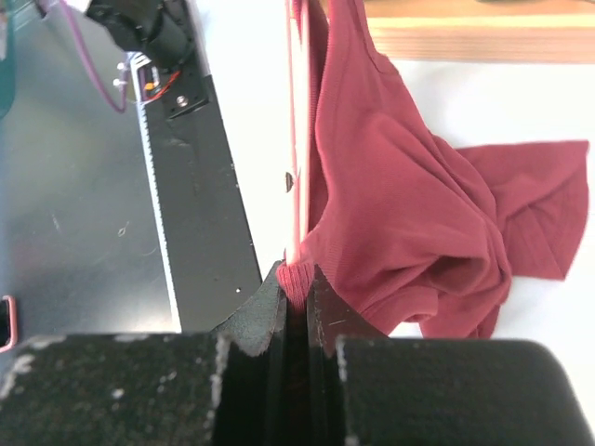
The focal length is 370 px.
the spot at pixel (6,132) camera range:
65.0 cm
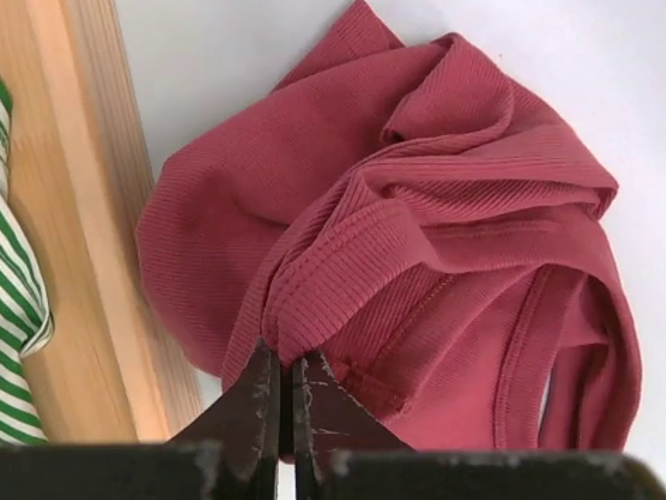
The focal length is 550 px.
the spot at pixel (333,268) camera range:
14.0 cm
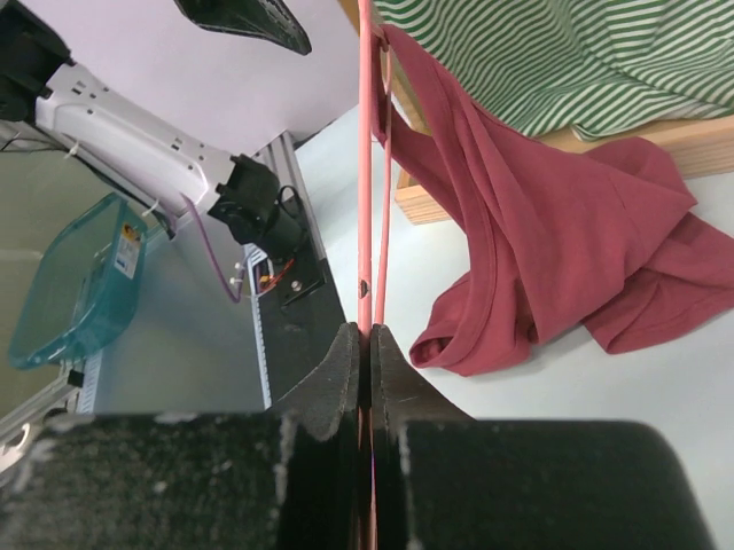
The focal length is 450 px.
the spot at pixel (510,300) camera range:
35.2 cm
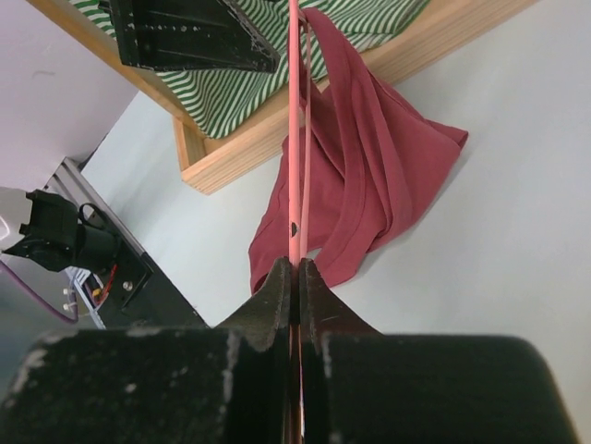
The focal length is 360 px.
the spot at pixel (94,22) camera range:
37.6 cm
